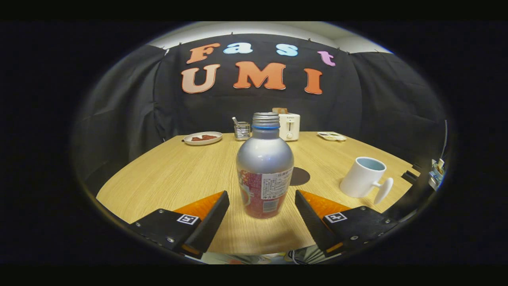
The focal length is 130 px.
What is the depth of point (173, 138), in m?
0.674
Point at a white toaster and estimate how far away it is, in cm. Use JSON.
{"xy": [289, 126], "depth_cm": 54.8}
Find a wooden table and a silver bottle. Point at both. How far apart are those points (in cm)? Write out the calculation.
Wooden table: pixel (170, 174), depth ≈ 27.2 cm
Silver bottle: pixel (264, 166), depth ≈ 11.9 cm
Offset across the image ≈ 23.4 cm
Depth offset = 27.2 − 11.9 = 15.3 cm
Total distance = √(offset across the image² + depth offset²) = √(23.4² + 15.3²) = 28.0 cm
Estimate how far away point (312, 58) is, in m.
0.557
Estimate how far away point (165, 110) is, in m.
0.689
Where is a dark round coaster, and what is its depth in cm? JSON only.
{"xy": [300, 175], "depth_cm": 27.2}
